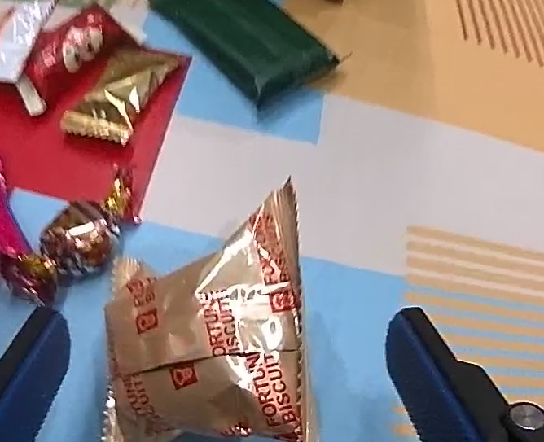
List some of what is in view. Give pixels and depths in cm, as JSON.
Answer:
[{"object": "gold biscuit bag", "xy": [212, 346], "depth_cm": 11.3}, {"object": "patterned cloth", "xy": [505, 68], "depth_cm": 25.6}]

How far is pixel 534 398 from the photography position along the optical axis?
0.169 meters

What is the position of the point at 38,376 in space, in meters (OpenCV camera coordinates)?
(-0.047, 0.033, 0.093)

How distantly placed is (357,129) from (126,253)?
0.363 feet

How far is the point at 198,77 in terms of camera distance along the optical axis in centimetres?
21.2

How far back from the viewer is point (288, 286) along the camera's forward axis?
11.9cm

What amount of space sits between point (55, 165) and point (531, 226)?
0.204 metres

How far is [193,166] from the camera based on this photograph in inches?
7.51

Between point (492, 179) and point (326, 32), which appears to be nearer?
point (492, 179)

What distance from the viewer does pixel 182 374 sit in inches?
4.46

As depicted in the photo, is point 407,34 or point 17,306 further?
point 407,34

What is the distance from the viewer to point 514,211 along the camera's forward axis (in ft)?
0.685

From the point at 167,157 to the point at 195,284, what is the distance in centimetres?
8.2

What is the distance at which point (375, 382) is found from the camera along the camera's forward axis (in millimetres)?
164

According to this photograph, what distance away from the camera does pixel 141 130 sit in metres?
0.194

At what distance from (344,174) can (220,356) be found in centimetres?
11.0

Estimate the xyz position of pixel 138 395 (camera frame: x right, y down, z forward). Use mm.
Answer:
(-33, 44, 118)

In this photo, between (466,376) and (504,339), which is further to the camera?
(504,339)
